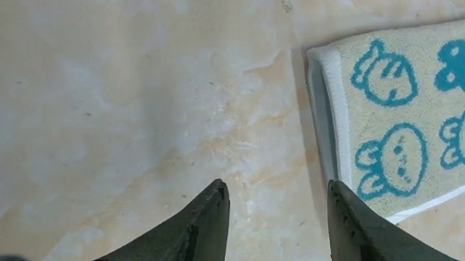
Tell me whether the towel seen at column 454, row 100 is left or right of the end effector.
Going by the photo, right.

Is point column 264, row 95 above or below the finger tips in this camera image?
Point column 264, row 95 appears above the finger tips in the camera image.

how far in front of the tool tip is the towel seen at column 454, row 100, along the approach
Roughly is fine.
13 centimeters more.

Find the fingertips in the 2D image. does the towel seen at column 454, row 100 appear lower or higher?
The towel seen at column 454, row 100 is higher in the 2D image.

